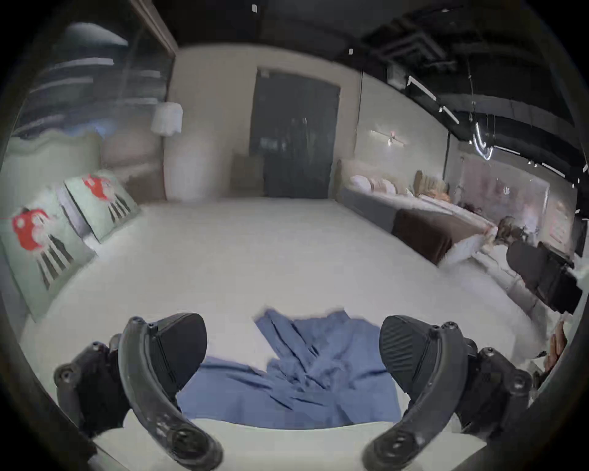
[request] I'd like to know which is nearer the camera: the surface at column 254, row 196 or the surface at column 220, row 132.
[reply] The surface at column 254, row 196.
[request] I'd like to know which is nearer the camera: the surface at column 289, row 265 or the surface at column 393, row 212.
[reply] The surface at column 289, row 265.
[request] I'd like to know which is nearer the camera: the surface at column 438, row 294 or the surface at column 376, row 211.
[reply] The surface at column 438, row 294.
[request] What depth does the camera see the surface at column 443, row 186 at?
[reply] 13.4 ft.
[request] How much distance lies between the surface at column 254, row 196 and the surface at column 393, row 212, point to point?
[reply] 5.2 ft.
